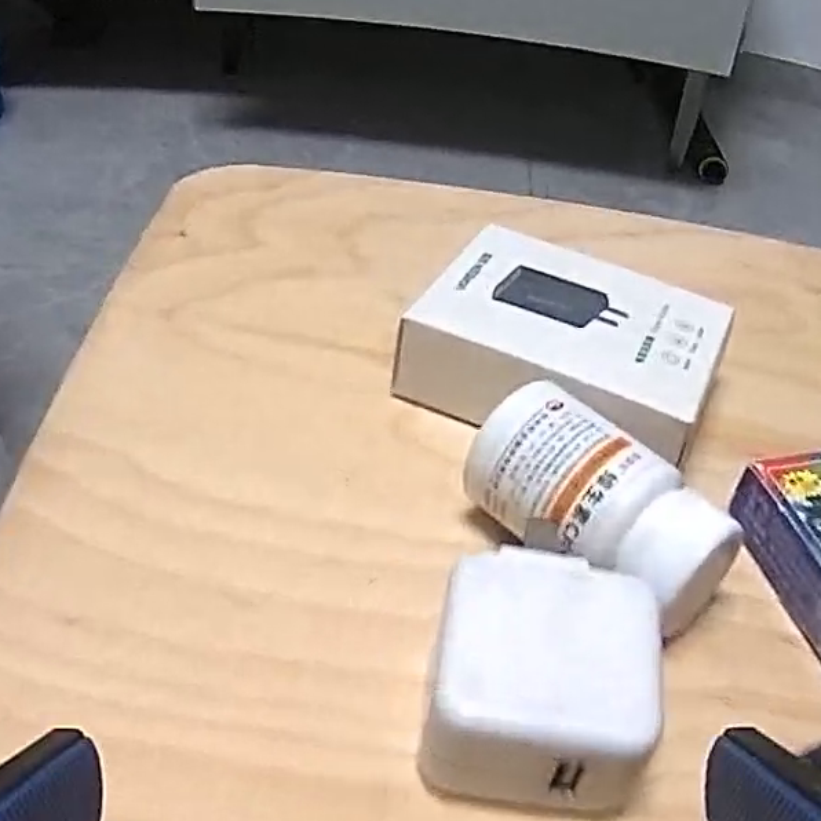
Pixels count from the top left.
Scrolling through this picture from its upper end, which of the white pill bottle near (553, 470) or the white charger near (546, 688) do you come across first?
the white pill bottle
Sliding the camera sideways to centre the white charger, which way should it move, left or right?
right
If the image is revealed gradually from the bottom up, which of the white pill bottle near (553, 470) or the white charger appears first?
the white charger
